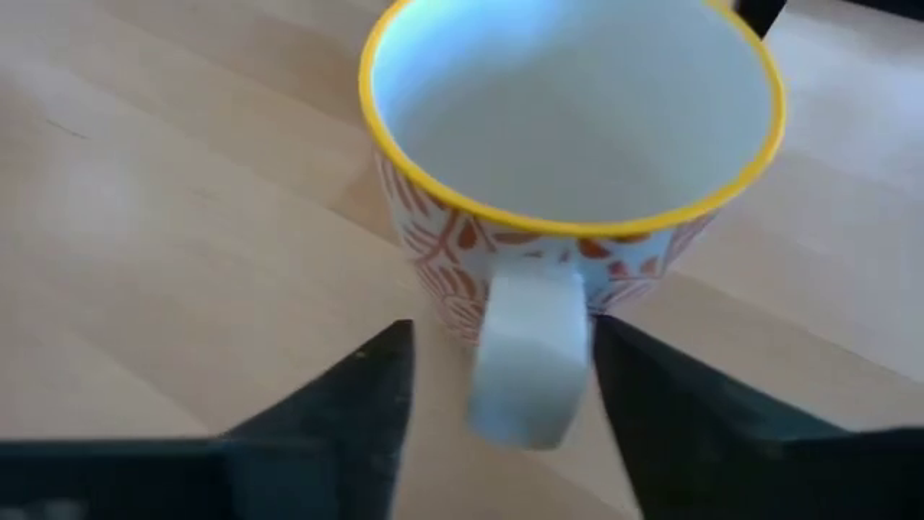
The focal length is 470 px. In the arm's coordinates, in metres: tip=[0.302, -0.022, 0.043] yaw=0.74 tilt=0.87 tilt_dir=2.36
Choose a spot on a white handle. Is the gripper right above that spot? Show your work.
White handle: pixel (530, 354)
Spot straight below the gripper: (506, 340)
Error right in the image ≈ 0.003 m
Error up in the image ≈ -0.010 m
Image right, in the arm's axes = (cos(yaw), sin(yaw)) = (cos(0.74), sin(0.74)) = (0.738, 0.674)
Image up, in the arm's axes = (-sin(yaw), cos(yaw)) = (-0.674, 0.738)
Move = error right × image right + error up × image up = 0.003 × (0.738, 0.674) + (-0.010) × (-0.674, 0.738) = (0.009, -0.005) m
Target = tip + move = (0.302, -0.022) + (0.009, -0.005) = (0.311, -0.027) m
Distance to move = √(0.009² + (-0.005)²) = 0.010 m
Lined up (within 0.02 m)? 0.010 < 0.02, so yes
